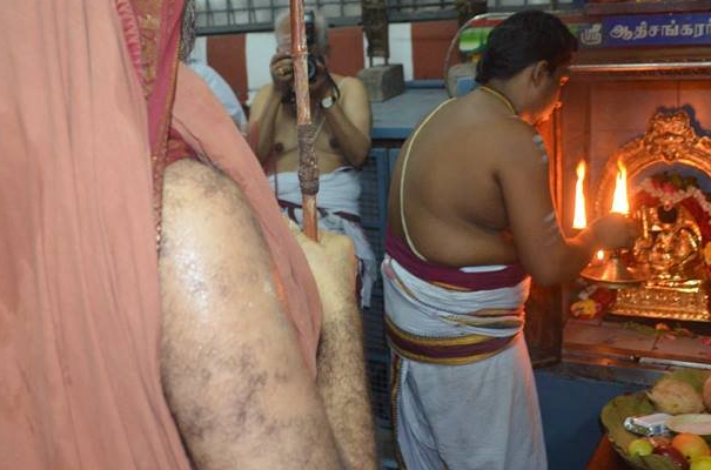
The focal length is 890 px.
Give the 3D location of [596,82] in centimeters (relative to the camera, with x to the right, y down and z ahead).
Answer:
(122, -78, 454)

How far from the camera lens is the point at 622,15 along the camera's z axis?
3895 mm

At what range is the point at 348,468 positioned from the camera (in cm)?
139

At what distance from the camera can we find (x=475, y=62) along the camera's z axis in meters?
4.34

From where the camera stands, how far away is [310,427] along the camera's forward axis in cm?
115

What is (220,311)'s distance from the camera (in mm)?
1105

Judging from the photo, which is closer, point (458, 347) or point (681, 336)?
point (458, 347)

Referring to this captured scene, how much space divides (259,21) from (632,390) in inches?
296

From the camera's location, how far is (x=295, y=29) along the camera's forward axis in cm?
152

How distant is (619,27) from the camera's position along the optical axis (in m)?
3.88

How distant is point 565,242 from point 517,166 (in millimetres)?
389

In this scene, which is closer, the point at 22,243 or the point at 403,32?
the point at 22,243

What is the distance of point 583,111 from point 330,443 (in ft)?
12.3

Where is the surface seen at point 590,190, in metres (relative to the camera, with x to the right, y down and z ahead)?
(1.25, -0.24, 4.77)

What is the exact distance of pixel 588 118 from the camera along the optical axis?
470 centimetres

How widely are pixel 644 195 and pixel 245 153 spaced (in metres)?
3.88

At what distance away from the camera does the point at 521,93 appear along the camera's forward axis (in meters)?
3.38

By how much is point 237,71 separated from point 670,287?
6.92 metres

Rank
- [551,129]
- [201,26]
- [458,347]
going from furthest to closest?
[201,26] > [551,129] > [458,347]

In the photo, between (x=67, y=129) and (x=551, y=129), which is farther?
(x=551, y=129)

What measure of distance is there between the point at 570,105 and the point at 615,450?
176 cm

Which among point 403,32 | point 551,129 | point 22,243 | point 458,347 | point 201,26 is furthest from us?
point 201,26

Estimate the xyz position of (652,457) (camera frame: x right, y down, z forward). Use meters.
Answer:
(1.05, 0.78, 3.22)
